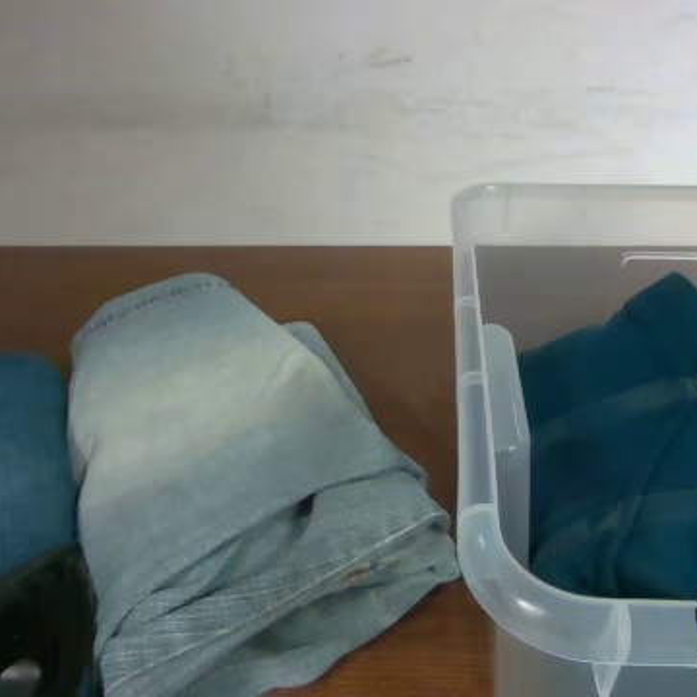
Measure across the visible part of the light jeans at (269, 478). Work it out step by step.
Real span ≈ 15.0 cm
Edge pixels: (80, 503), (409, 460)
Span in the image = √((409 - 80)² + (503 - 460)²) = 332 px
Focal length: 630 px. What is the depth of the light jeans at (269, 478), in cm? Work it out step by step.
Depth = focal length · real span / span in the image = 630 · 15.0 / 332 = 28.5 cm
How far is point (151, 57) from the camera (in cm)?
54.2
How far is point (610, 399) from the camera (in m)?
0.292
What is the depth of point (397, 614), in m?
0.271
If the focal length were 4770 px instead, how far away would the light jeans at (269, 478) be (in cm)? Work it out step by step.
Depth = focal length · real span / span in the image = 4770 · 15.0 / 332 = 215.5 cm
